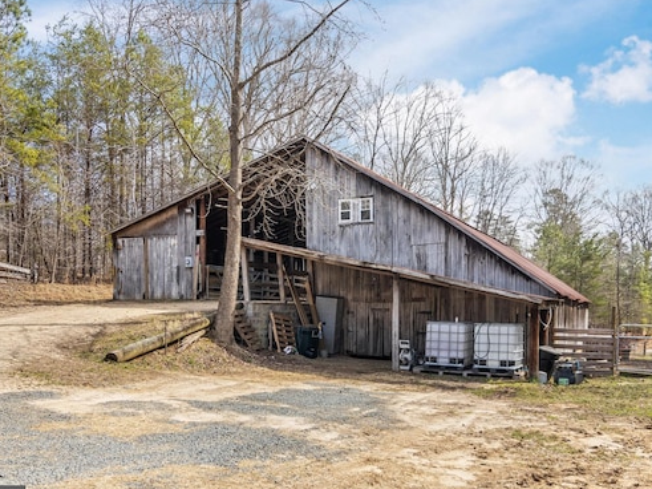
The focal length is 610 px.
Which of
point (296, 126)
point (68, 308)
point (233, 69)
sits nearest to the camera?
point (233, 69)

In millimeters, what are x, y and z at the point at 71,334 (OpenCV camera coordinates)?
(-5904, 2076, 14586)

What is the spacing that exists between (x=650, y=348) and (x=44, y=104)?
32420mm

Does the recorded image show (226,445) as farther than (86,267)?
No

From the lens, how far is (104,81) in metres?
29.3

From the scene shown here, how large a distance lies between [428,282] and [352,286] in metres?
4.04

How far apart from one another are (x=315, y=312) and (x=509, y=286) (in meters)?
6.38

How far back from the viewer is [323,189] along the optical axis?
19.6 metres

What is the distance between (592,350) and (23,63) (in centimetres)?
2562

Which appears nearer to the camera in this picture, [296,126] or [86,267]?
[296,126]

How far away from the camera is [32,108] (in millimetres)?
27309

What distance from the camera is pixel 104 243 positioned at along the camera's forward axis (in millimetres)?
31827

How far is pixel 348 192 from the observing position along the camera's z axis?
1905 centimetres

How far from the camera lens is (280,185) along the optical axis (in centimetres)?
2158

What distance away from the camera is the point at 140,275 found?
2243 centimetres

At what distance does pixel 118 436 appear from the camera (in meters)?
7.72

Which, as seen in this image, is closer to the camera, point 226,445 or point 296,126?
point 226,445

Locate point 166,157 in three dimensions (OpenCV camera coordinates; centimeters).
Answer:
(-876, -480, 3414)

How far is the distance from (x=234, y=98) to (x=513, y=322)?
9586mm

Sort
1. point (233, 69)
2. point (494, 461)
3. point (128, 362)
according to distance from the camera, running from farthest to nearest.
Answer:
point (233, 69) → point (128, 362) → point (494, 461)

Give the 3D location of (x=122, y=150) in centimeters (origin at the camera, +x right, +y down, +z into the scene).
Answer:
(-1027, -475, 3150)

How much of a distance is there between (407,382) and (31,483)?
969cm

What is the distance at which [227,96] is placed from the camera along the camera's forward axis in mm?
18565
